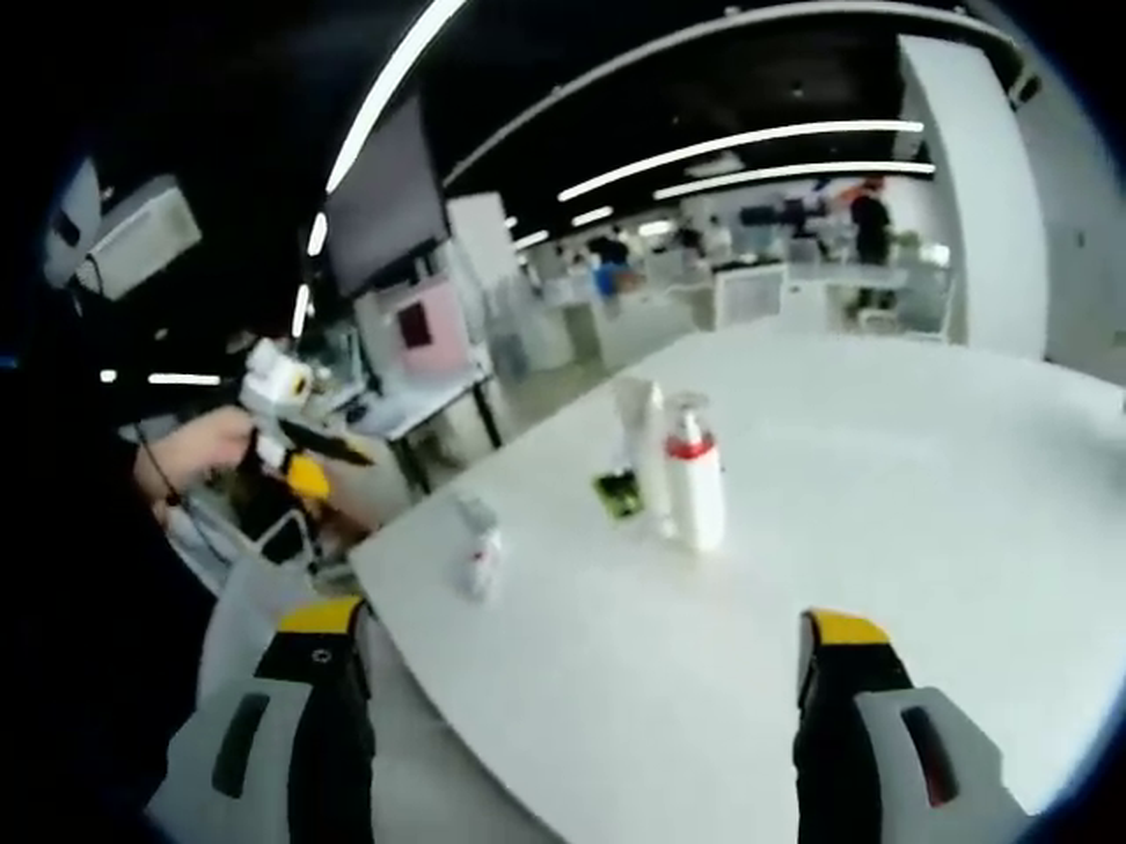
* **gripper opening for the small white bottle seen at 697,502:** 5 centimetres.
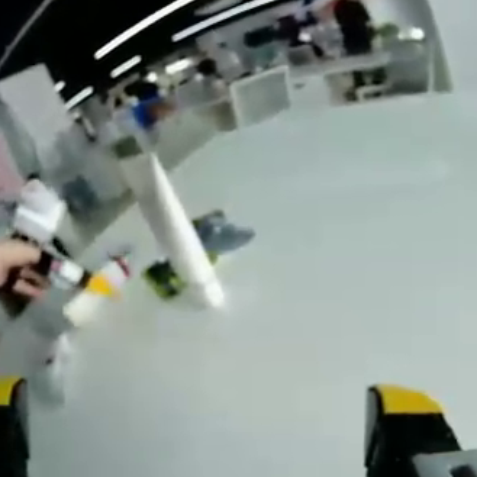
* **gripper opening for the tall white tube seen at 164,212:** 4 centimetres.
